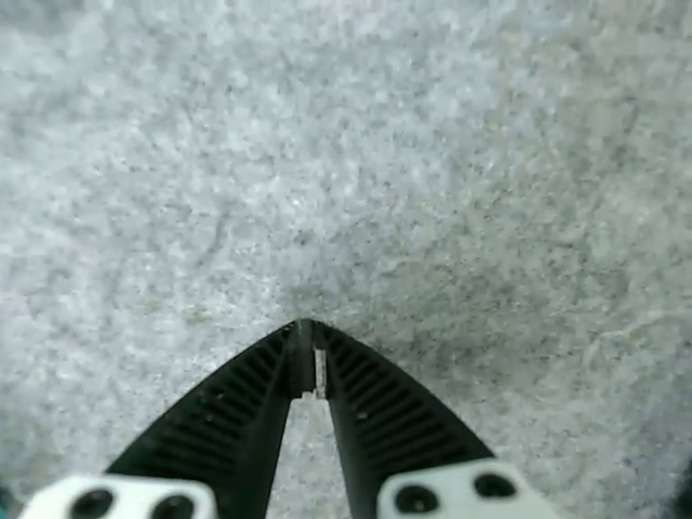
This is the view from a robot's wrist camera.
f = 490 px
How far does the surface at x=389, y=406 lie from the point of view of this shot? about 9.6 cm
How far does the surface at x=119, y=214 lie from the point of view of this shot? about 11.1 cm
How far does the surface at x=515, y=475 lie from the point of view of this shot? about 7.8 cm
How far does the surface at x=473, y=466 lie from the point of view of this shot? about 7.9 cm
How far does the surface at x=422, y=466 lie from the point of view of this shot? about 8.2 cm
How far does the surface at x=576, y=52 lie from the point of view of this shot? about 10.4 cm
